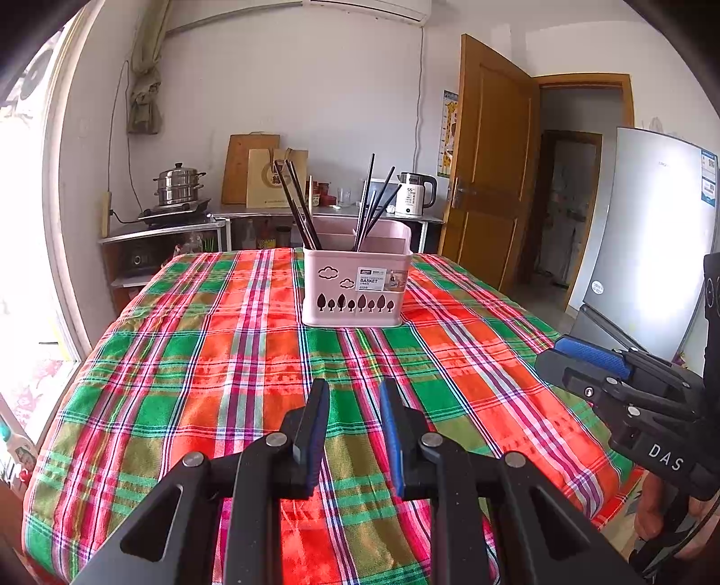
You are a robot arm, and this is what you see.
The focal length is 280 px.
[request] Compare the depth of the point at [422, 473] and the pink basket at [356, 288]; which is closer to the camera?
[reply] The point at [422, 473] sits closer.
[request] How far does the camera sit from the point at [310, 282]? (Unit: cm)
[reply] Close to 36.2 cm.
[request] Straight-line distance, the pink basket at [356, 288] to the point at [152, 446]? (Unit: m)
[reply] Approximately 0.307 m.
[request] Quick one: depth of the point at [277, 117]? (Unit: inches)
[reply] Around 51.0 in.
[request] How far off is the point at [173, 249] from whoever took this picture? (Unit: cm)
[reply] Estimated at 117.2 cm.
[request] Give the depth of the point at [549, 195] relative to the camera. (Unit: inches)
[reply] 102.9 in.
